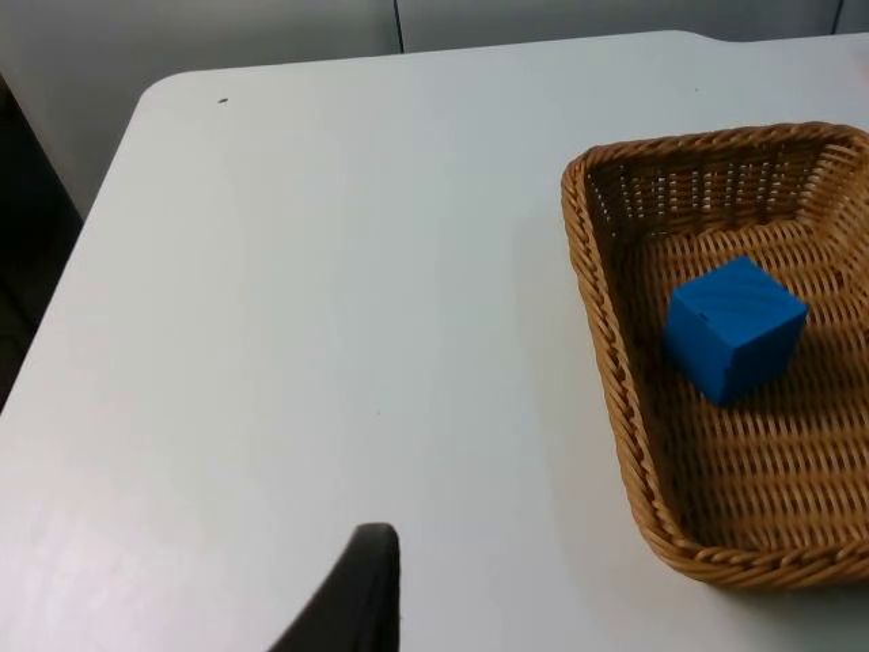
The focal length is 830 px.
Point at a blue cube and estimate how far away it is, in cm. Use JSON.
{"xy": [733, 329], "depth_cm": 43.2}
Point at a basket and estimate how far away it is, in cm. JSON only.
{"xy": [611, 367], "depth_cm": 42.4}
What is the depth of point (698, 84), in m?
0.69
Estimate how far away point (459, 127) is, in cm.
69.4
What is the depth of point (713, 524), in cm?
42.1
